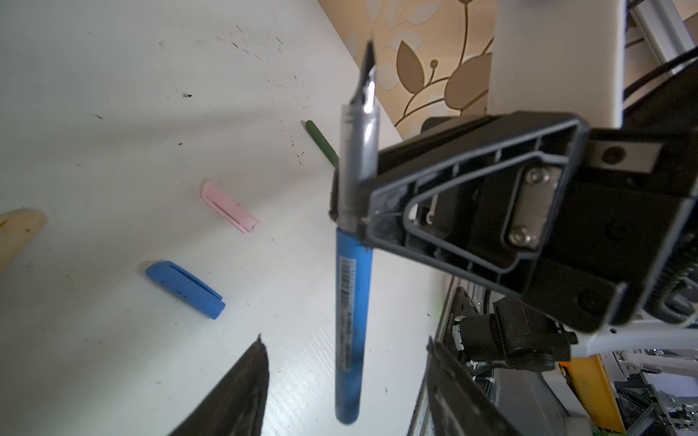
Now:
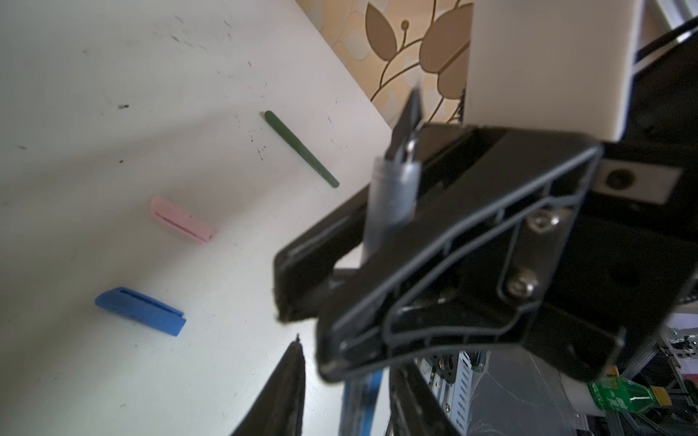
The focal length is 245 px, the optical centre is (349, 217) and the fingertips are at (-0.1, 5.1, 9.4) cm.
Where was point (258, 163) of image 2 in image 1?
[297, 166]
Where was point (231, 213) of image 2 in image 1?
[270, 208]
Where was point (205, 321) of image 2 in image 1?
[241, 309]
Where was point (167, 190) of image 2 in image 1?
[217, 177]
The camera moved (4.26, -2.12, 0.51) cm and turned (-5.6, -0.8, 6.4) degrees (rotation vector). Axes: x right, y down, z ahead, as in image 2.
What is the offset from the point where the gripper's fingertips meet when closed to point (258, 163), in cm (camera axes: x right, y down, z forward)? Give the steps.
Same point in image 1: (297, 166)
Lens distortion: small
Without the rotation = (297, 166) rotated by (5.6, 0.8, -6.4) degrees = (293, 147)
Shift in x = 293 - 258 = 35 px
Pixels from centre = 293 - 349 = -56 px
Depth = (focal length * move right - pixels from centre * move ahead) / shift = (245 * 4.26 - (-56) * 0.51) / 35 = (1043.7 - (-28.56)) / 35 = 1072.26 / 35 = 30.6 cm
Right of the camera: about -11.4 cm
Down from the camera: about -6.3 cm
From the fingertips = (right, down, depth) - fingertips = (-11.4, -6.3, 30.6) - (-0.1, 5.1, 9.4) = (-11.3, -11.4, 21.2) cm
Would the fingertips close on that exact spot? no
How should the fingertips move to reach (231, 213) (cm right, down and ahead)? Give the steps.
Same point in image 1: (270, 208)
Lens distortion: small
Without the rotation = (270, 208) rotated by (5.6, 0.8, -6.4) degrees = (271, 193)
Shift in x = 271 - 231 = 40 px
Pixels from centre = 271 - 349 = -78 px
Depth = (focal length * move right - pixels from centre * move ahead) / shift = (245 * 4.26 - (-78) * 0.51) / 40 = (1043.7 - (-39.78)) / 40 = 1083.48 / 40 = 27.1 cm
Right of the camera = (x - centre x) * depth / focal length = (231 - 349) * 27.1 / 245 = -13.1 cm
Down from the camera = (y - centre y) * depth / focal length = (213 - 217) * 27.1 / 245 = -0.4 cm
From the fingertips = (right, down, depth) - fingertips = (-13.1, -0.4, 27.1) - (-0.1, 5.1, 9.4) = (-13.0, -5.5, 17.7) cm
Would the fingertips close on that exact spot? no
